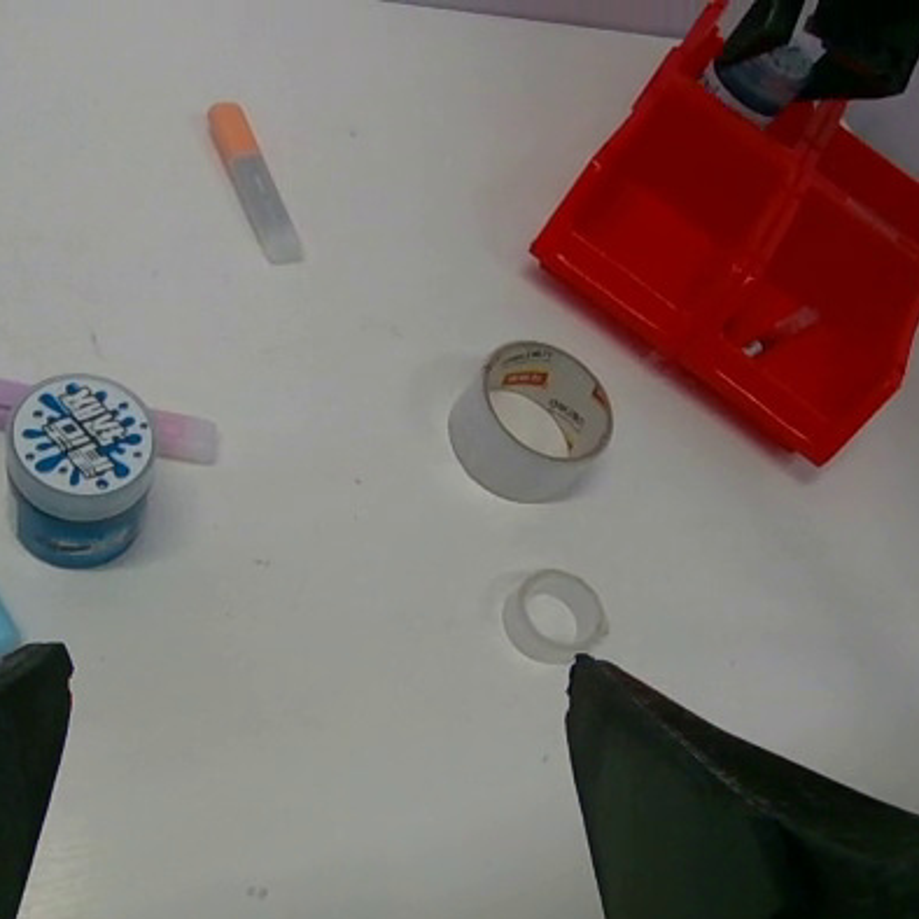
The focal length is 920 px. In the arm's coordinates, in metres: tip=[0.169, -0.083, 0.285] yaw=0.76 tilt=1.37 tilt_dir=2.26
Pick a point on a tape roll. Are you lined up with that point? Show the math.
Tape roll: at (518, 460)
Going straight down, the gripper lands at: (125, 894)
Gap right in the picture ≈ 0.181 m
Gap up in the picture ≈ 0.232 m
Picture right, in the arm's axes = (cos(yaw), sin(yaw)) = (cos(0.76), sin(0.76)) = (0.725, 0.689)
Picture up, in the arm's axes = (-sin(yaw), cos(yaw)) = (-0.689, 0.725)
Move = gap right × picture right + gap up × picture up = 0.181 × (0.725, 0.689) + 0.232 × (-0.689, 0.725) = (-0.029, 0.293) m
New position = tip + move = (0.169, -0.083) + (-0.029, 0.293) = (0.140, 0.210) m
Distance to move = √((-0.029)² + 0.293²) = 0.294 m
Lined up (within 0.02 m)? 0.294 ≥ 0.02, so no
